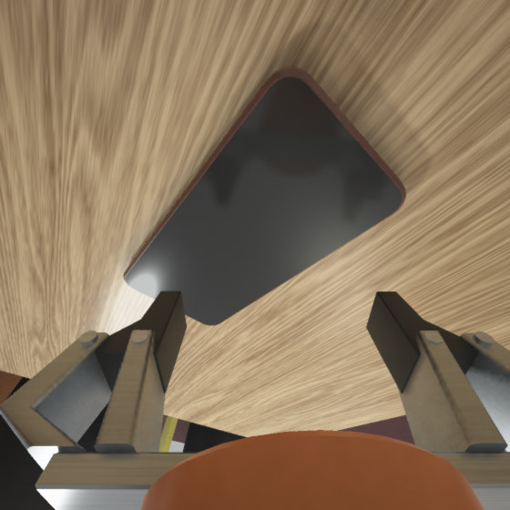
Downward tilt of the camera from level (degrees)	46 degrees
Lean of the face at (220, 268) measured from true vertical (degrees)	90 degrees
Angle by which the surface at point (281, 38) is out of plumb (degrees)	90 degrees
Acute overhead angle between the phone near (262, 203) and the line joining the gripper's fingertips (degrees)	50 degrees
